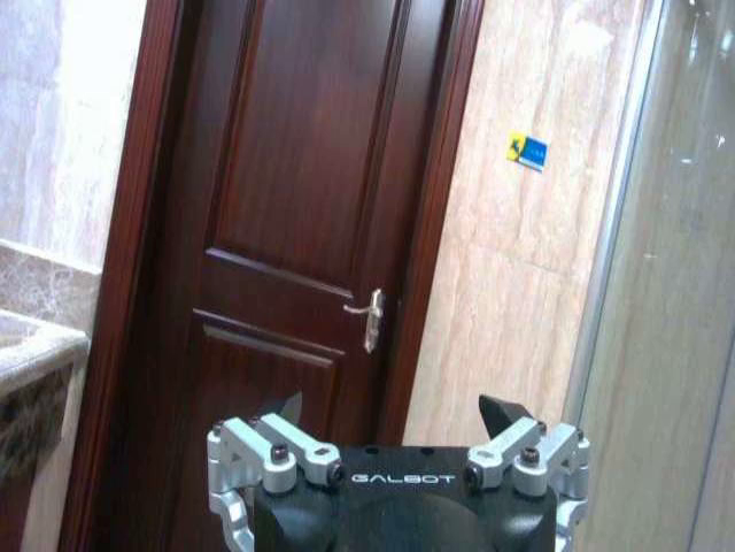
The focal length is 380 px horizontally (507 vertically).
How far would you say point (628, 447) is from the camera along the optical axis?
0.977 meters

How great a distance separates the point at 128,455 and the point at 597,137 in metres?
1.563

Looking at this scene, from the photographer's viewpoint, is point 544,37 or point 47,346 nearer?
point 47,346

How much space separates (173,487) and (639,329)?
134.8 centimetres

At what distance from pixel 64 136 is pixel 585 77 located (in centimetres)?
144.5

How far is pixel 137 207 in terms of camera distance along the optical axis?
3.000 ft

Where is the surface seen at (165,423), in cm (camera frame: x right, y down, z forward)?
(-58.7, 30.2, 104.7)

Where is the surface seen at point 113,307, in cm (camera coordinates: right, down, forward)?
(-64.2, 4.9, 91.2)

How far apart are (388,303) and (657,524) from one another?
30.50 inches

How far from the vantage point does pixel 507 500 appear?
0.423ft

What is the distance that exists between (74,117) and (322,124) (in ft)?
2.015

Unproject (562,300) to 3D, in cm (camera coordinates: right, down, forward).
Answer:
(59.0, 4.6, 116.5)

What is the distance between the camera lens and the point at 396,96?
3.727 feet

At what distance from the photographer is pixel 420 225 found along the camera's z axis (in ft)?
3.481

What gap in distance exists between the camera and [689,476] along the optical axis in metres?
0.824

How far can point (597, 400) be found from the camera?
3.644ft

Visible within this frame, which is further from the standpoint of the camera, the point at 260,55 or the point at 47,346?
the point at 260,55

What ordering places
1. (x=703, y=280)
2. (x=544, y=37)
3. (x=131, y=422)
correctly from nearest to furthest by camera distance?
(x=703, y=280), (x=131, y=422), (x=544, y=37)

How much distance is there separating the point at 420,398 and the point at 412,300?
0.220 meters

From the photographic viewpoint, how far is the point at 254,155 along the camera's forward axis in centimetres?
106.7

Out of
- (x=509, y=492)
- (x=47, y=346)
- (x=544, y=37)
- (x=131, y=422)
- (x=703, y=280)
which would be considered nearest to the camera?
(x=509, y=492)

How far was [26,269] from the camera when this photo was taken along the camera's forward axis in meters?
0.880
